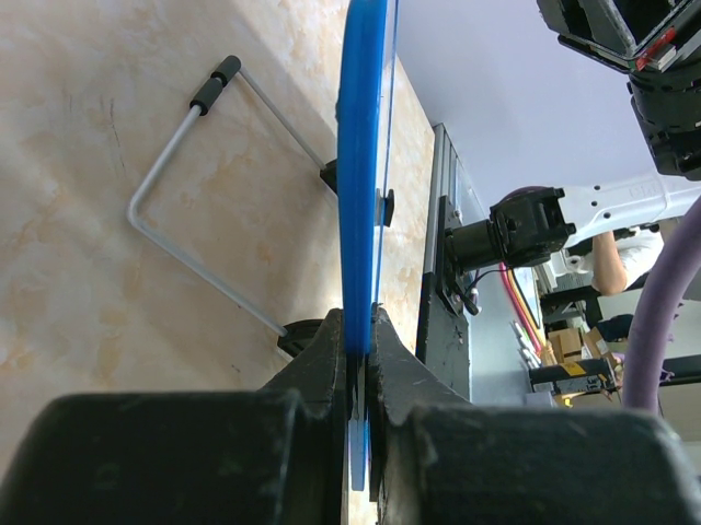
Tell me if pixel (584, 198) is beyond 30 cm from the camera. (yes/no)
Yes
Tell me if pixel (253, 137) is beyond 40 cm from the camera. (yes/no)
No
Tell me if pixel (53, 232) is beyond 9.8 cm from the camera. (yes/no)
Yes
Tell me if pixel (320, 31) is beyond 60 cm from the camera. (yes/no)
No
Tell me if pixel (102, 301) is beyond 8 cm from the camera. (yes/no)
Yes
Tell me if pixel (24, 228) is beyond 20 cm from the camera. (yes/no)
No
